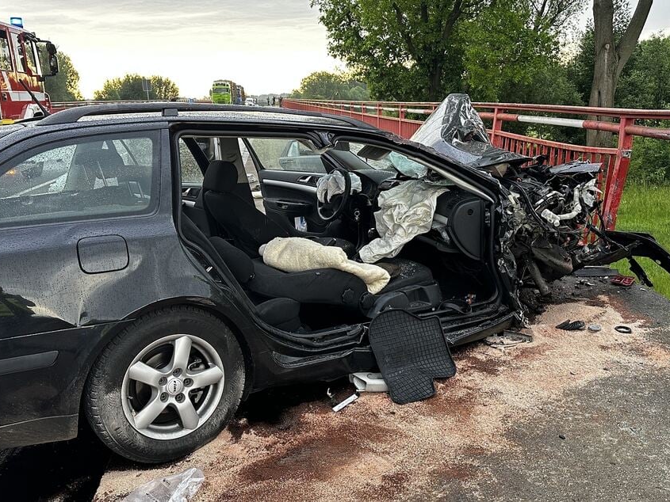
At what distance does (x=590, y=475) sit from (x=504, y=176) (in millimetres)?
2284

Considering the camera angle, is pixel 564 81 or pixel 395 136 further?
pixel 564 81

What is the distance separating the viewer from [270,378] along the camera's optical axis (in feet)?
10.4

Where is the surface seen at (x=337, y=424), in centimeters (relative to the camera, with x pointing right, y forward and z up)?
(1, 321, -91)

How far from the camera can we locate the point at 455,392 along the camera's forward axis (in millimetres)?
3521

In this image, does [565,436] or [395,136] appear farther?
[395,136]

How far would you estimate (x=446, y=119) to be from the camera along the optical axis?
4.72 metres

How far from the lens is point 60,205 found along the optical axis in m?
2.72

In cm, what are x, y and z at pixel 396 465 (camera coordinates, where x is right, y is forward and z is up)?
(29, 284, -100)

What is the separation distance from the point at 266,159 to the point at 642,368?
4.08 meters

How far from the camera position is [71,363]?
259 cm

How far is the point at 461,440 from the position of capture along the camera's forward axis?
9.95 feet

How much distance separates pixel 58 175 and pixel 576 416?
2834mm

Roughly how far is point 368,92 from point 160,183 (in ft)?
96.7

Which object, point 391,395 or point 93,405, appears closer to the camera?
point 93,405

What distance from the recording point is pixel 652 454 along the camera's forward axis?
288 cm

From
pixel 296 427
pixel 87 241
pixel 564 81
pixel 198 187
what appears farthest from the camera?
pixel 564 81

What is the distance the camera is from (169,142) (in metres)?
3.00

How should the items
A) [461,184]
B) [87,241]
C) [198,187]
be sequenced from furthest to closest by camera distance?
[198,187]
[461,184]
[87,241]

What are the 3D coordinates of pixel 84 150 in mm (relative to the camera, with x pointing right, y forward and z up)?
(-1147, 2823, 459)

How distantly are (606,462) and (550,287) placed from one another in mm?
2582

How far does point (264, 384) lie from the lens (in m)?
3.19

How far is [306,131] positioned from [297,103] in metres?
28.9
